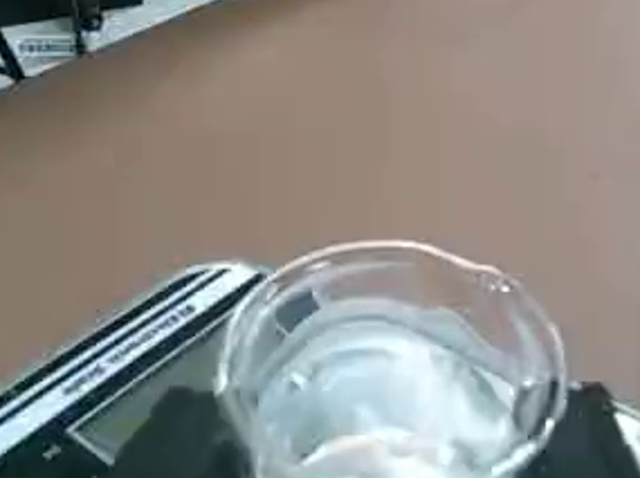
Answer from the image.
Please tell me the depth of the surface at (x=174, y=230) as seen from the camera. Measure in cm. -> 31.2 cm.
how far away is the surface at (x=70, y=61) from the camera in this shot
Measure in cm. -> 41.3 cm.
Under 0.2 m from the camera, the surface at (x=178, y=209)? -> No.
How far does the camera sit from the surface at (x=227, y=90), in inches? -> 15.5 in.
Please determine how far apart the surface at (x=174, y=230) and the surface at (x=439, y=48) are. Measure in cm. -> 18.8 cm.
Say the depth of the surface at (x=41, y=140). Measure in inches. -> 14.1 in.
